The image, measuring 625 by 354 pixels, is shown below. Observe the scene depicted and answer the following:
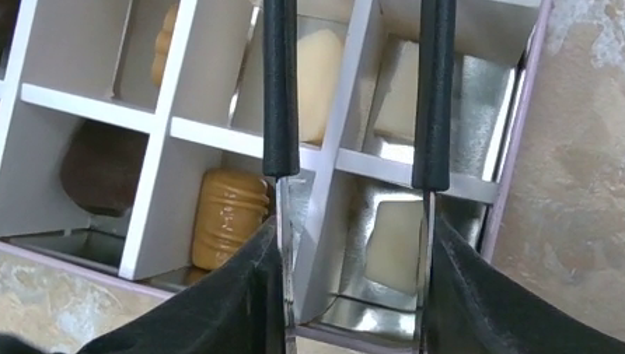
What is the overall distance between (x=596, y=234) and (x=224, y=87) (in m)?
0.126

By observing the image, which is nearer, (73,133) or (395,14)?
(395,14)

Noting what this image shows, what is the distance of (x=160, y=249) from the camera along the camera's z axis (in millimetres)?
177

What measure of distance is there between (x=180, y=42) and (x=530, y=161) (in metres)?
0.112

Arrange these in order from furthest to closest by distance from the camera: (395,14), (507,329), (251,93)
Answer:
(251,93)
(395,14)
(507,329)

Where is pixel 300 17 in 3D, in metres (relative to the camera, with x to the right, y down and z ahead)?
(-0.003, -0.050, 0.189)

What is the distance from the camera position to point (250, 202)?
19.2 centimetres

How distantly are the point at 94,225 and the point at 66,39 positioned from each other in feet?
0.211

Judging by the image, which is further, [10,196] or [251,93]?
[251,93]

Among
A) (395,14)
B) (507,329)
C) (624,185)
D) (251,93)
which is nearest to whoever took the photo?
(507,329)

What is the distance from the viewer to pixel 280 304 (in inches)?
4.49

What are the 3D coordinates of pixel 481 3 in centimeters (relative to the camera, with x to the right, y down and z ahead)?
(4.2, -4.3, 14.8)

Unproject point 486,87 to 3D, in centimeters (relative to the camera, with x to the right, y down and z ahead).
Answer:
(5.6, -2.9, 19.0)

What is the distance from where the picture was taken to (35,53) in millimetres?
178

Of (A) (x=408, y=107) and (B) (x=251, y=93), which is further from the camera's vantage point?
(B) (x=251, y=93)

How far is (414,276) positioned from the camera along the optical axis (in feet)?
0.555

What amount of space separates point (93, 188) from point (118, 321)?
5.5 cm

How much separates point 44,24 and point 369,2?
94 millimetres

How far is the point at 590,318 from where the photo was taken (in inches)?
7.30

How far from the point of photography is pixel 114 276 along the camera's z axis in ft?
0.550

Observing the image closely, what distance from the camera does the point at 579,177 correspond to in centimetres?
18.7

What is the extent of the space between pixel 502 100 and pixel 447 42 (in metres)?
0.076

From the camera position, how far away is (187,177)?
0.182 m
